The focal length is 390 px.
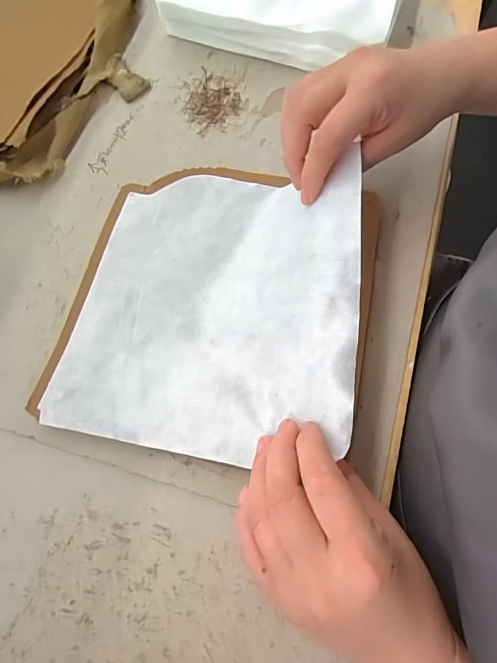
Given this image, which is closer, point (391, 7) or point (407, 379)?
point (407, 379)

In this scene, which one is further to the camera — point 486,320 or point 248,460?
point 248,460

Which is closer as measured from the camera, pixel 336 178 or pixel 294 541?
pixel 294 541

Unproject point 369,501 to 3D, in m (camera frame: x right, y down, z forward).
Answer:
(0.067, 0.095, 0.217)

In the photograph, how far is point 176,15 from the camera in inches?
14.22

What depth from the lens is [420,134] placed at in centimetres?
27.5

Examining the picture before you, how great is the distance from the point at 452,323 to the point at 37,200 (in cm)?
32.6

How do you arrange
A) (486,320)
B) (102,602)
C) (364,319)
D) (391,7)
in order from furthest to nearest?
(391,7) → (364,319) → (102,602) → (486,320)

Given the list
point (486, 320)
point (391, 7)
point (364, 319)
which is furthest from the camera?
point (391, 7)

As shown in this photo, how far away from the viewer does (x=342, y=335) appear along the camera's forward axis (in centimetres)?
24.4

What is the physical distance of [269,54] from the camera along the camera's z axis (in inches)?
14.51

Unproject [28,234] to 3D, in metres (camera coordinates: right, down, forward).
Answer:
(-0.180, -0.079, 0.319)

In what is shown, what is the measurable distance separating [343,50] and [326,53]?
0.048ft

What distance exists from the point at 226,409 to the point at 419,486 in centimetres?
13.3

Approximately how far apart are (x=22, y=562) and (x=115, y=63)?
0.413 meters

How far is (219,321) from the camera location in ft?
0.959

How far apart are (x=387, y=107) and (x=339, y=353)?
0.156m

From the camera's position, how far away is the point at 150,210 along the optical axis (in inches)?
12.85

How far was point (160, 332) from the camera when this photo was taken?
0.294 m

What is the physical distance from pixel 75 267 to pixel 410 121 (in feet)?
0.876

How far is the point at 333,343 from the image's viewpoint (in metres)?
0.245

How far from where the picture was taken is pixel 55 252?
0.314 m

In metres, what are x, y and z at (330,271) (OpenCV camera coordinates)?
(0.054, -0.040, 0.255)
